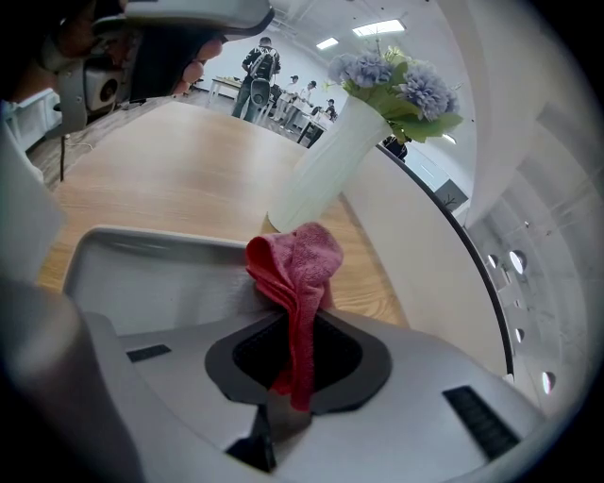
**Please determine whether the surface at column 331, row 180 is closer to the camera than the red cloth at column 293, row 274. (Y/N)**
N

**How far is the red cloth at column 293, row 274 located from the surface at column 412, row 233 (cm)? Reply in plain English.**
Going straight from the red cloth at column 293, row 274 to the surface at column 412, row 233 covers 41.4 cm.

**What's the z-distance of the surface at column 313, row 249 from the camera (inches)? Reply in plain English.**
From the lens, the surface at column 313, row 249 is about 4.4 in away.

